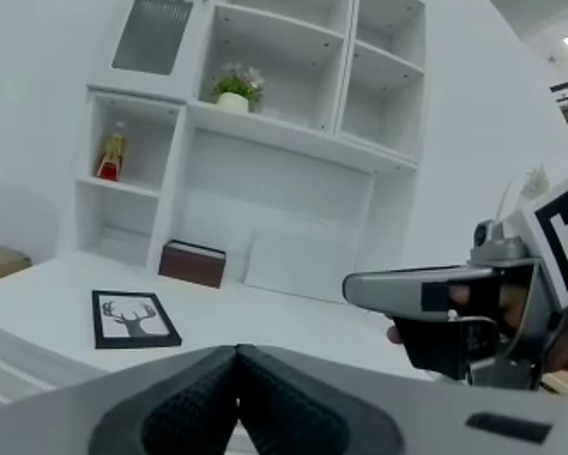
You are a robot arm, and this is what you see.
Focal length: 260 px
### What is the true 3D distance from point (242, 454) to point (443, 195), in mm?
1030 mm.

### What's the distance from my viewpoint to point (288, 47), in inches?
29.4 in.

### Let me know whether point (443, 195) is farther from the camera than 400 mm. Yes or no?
Yes.

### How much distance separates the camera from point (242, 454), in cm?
32.5 cm.

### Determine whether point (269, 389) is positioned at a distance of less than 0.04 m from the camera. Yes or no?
No.

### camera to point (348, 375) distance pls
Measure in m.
0.085 m.

